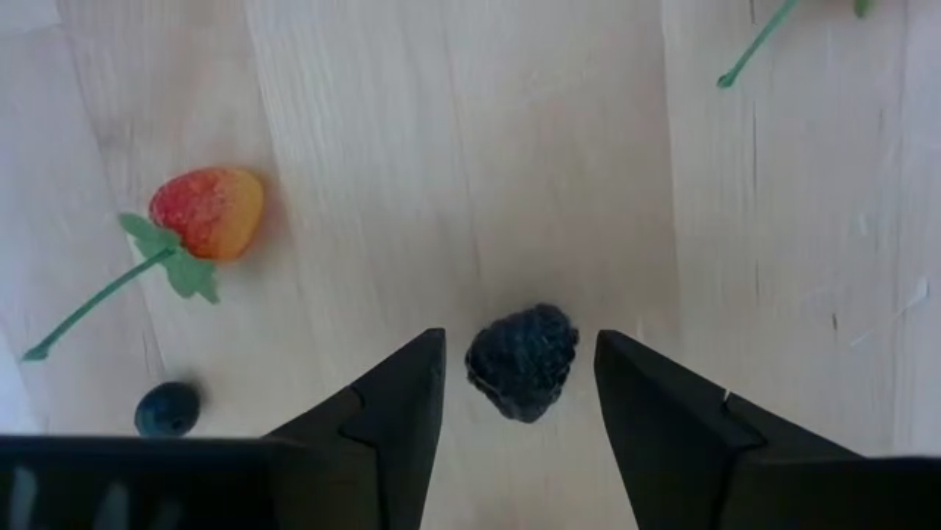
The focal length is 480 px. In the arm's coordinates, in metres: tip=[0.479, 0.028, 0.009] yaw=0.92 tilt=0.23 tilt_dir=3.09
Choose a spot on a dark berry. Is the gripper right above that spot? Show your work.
Dark berry: at (521, 362)
Where the gripper would land: (518, 352)
Gap right in the image ≈ 0.001 m
Gap up in the image ≈ -0.001 m
Image right, in the arm's axes = (cos(yaw), sin(yaw)) = (cos(0.92), sin(0.92)) = (0.606, 0.796)
Image up, in the arm's axes = (-sin(yaw), cos(yaw)) = (-0.796, 0.606)
Move = gap right × image right + gap up × image up = 0.001 × (0.606, 0.796) + (-0.001) × (-0.796, 0.606) = (0.001, 0.000) m
Goal = tip + move = (0.479, 0.028) + (0.001, 0.000) = (0.480, 0.028) m
Length of the move = √(0.001² + 0.000²) = 0.001 m
Lined up (within 0.02 m)? 0.001 < 0.02, so yes
